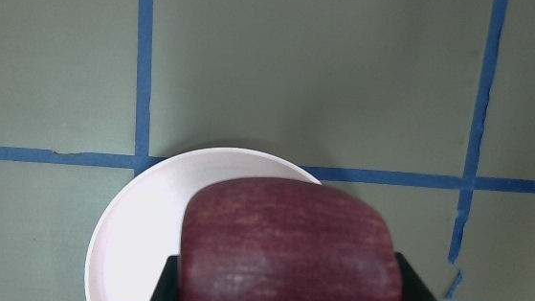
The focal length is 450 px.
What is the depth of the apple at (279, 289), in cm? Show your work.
True size ~ 6.1 cm
Edges: (180, 289), (400, 289)
Size in the image = 400 - 180 = 220 px
Depth = focal length * true size / size in the image = 450 * 6.1 / 220 = 12.5 cm
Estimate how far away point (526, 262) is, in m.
0.34
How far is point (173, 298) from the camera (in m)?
0.13
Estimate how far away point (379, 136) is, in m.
0.32
